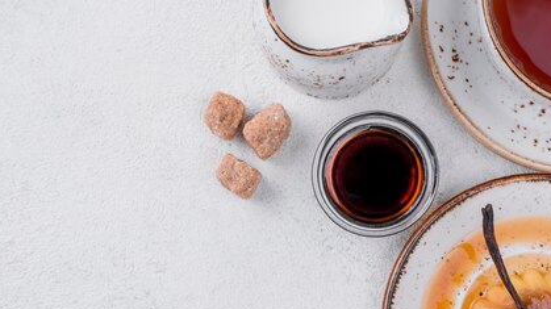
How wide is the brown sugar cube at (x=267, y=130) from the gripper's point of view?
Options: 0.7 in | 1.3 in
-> 0.7 in
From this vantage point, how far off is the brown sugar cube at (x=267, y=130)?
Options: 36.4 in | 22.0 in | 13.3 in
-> 22.0 in
